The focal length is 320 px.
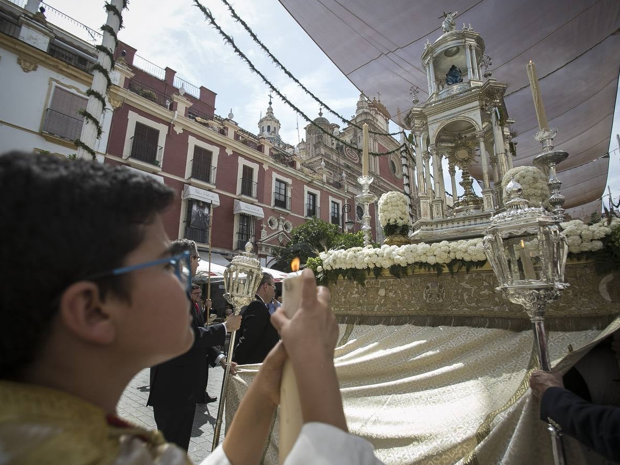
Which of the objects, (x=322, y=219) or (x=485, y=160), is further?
(x=322, y=219)

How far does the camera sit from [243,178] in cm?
1987

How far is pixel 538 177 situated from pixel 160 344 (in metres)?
3.83

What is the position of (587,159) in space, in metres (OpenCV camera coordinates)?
(9.89, -2.59, 11.29)

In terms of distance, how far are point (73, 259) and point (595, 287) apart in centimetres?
313

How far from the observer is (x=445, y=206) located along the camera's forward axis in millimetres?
4471

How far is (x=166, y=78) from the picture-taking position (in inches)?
732

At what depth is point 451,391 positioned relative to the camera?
2.29 meters

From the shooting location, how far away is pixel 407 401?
2370 mm

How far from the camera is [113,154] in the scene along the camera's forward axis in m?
14.8

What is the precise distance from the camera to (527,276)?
6.13 ft

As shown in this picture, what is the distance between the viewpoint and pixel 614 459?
1074mm

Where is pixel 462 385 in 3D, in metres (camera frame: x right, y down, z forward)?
(1.12, 1.12, 2.32)

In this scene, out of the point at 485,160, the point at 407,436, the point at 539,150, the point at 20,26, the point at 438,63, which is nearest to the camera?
the point at 407,436

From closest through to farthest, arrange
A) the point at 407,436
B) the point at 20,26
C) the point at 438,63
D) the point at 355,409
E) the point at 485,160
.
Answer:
the point at 407,436, the point at 355,409, the point at 485,160, the point at 438,63, the point at 20,26

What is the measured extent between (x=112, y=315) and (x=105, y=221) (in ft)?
0.67

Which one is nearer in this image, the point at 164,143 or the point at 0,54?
the point at 0,54

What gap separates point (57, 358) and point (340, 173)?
2750 cm

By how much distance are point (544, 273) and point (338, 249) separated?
2.47 meters

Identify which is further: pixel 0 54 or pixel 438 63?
pixel 0 54

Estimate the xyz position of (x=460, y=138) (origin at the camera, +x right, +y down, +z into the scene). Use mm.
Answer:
(2437, -1531, 5149)

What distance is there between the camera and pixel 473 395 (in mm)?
2180

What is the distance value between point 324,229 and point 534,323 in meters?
16.8
